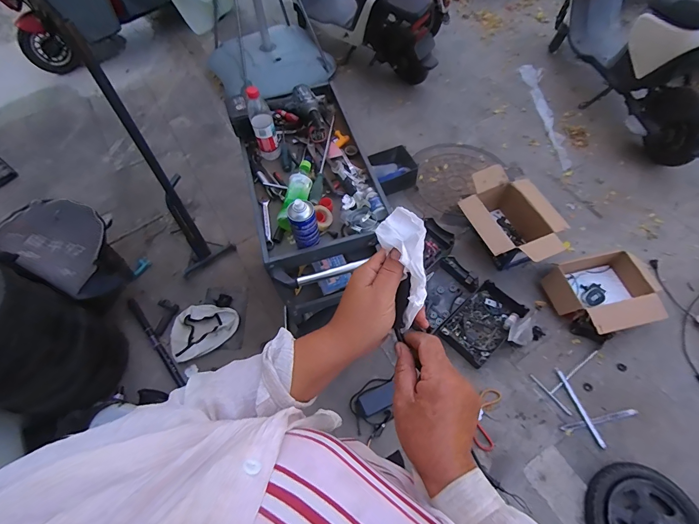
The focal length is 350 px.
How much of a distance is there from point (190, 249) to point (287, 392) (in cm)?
160.2

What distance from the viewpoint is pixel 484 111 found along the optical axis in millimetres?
2351

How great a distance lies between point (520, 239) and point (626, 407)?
0.789 m

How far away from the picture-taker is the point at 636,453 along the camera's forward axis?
1.272 metres

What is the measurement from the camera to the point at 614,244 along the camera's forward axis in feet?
5.703

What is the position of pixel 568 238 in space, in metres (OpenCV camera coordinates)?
(1.120, -0.123, 1.775)

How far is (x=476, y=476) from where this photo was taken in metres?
0.301

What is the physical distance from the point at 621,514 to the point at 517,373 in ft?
1.638

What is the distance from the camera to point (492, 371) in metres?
1.418

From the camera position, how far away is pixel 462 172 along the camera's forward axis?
6.718 ft

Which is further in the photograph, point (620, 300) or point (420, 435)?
point (620, 300)

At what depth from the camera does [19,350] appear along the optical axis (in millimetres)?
1038

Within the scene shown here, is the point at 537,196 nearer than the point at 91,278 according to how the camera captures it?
No

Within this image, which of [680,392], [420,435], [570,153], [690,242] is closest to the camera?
[420,435]

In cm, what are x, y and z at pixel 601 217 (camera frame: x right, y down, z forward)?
(131.8, -23.2, 181.5)

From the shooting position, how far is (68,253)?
53.32 inches

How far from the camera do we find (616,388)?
1391 millimetres

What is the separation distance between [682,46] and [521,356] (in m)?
1.723

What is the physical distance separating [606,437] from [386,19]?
2.586m

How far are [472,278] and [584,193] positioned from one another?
92.4cm

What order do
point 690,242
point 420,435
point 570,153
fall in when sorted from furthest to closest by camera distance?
1. point 570,153
2. point 690,242
3. point 420,435

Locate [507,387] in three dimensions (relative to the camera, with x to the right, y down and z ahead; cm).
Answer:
(63.2, 50.0, 139.3)

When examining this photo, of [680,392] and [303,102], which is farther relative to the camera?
[680,392]
